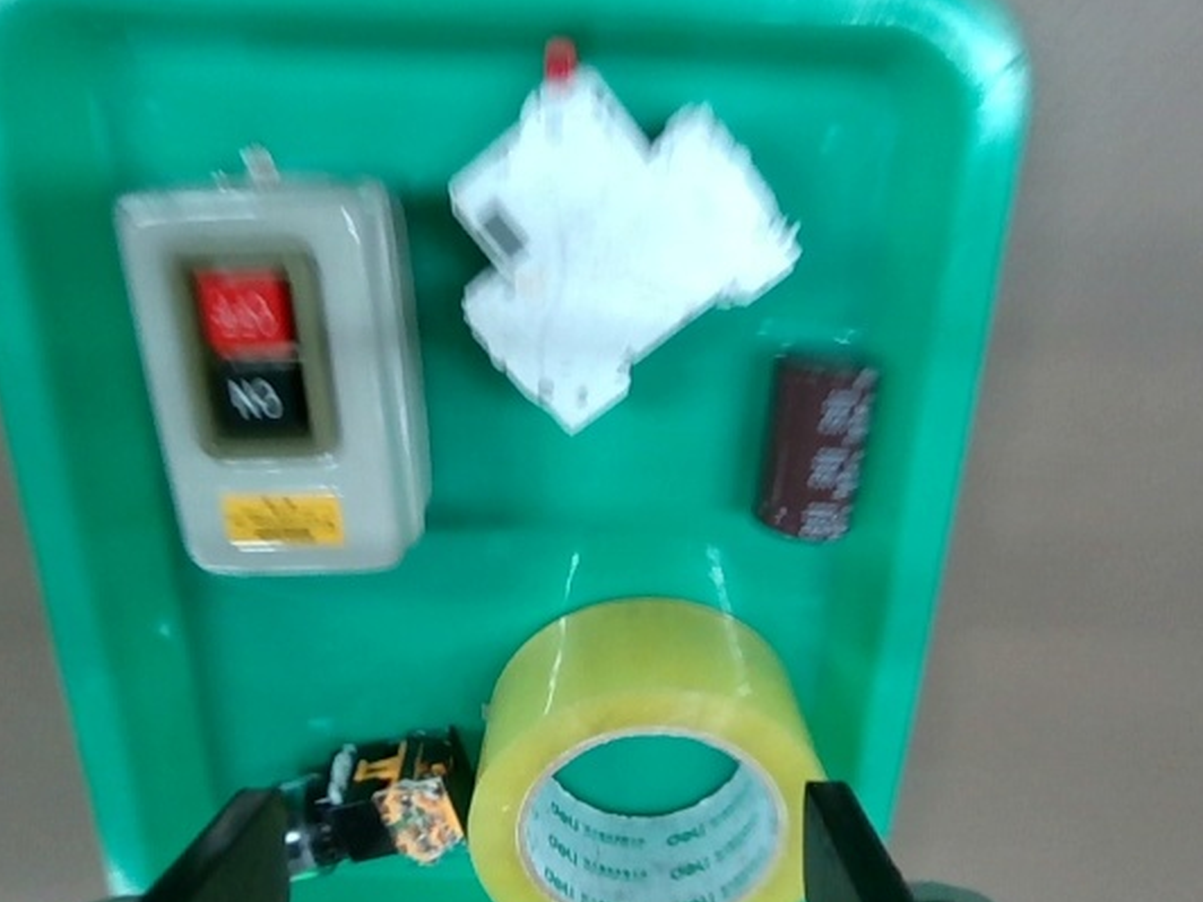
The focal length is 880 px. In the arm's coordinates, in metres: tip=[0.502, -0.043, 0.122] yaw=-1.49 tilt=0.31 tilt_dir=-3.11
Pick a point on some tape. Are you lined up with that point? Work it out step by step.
Tape: at (674, 889)
Where the gripper would land: (575, 517)
Gap right in the image ≈ 0.030 m
Gap up in the image ≈ -0.121 m
Image right, in the arm's axes = (cos(yaw), sin(yaw)) = (cos(-1.49), sin(-1.49)) = (0.081, -0.997)
Image up, in the arm's axes = (-sin(yaw), cos(yaw)) = (0.997, 0.081)
Move = gap right · image right + gap up · image up = 0.030 · (0.081, -0.997) + (-0.121) · (0.997, 0.081) = (-0.118, -0.040) m
New position = tip + move = (0.502, -0.043) + (-0.118, -0.040) = (0.384, -0.083) m
Distance to move = √((-0.118)² + (-0.040)²) = 0.125 m
Lined up (within 0.02 m)? 0.125 ≥ 0.02, so no
